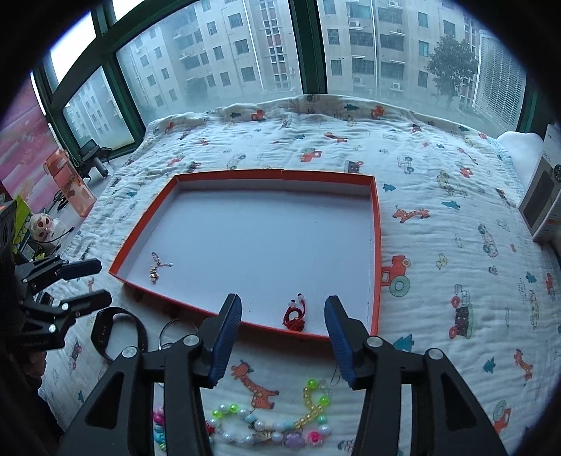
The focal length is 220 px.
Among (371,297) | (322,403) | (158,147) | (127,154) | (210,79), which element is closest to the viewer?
(322,403)

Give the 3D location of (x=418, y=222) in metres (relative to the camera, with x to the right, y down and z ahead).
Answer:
(0.162, -0.024, 0.217)

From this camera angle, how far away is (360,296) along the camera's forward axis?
0.589 ft

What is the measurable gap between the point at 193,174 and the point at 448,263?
1.186ft

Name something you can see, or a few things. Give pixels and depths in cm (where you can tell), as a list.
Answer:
- black band (119, 329)
- white box (540, 203)
- orange-rimmed tray (377, 245): 18.3 cm
- quilt-covered bed (456, 210): 21.7 cm
- orange bottle (67, 182)
- gold chain (156, 266)

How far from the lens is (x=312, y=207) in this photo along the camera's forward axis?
0.836ft

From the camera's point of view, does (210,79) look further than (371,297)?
Yes

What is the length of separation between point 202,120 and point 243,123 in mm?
128

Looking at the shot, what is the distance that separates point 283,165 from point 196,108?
0.413 meters

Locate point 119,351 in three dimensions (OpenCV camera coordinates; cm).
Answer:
(-18.5, 12.5, 17.0)

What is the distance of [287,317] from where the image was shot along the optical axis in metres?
0.178

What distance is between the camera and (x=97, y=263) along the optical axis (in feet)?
0.582

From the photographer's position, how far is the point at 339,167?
0.297 metres

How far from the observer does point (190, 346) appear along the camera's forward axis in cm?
6.9

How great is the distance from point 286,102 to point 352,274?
41.4 centimetres

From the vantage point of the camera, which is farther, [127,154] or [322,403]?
[127,154]

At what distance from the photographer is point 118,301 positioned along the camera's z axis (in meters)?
0.214

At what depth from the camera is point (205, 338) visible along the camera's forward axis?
77 mm
